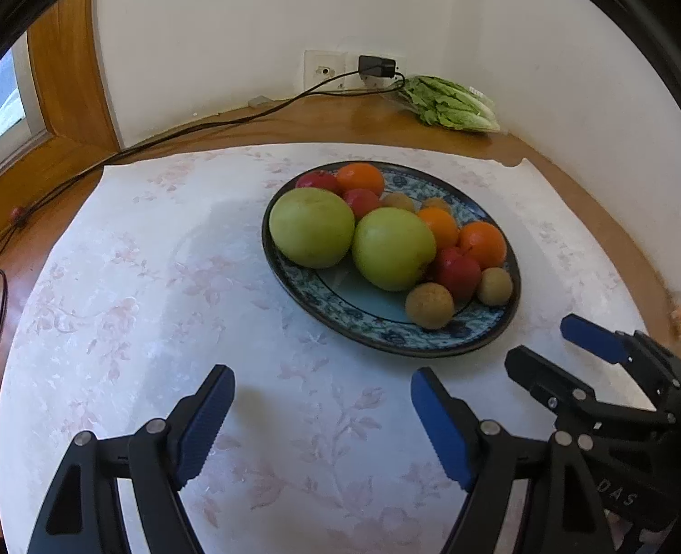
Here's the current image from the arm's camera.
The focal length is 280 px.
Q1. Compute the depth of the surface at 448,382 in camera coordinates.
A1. around 13.3 centimeters

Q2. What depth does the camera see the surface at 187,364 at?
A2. around 12.1 centimeters

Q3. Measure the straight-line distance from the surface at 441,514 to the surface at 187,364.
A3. around 14.5 centimeters

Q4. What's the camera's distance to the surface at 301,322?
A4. around 14.5 centimeters

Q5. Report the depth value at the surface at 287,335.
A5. around 14.0 centimeters

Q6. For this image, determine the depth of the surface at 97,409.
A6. around 9.3 centimeters

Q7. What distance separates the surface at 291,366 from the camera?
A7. around 12.9 centimeters

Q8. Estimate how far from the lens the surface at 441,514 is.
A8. around 8.8 centimeters

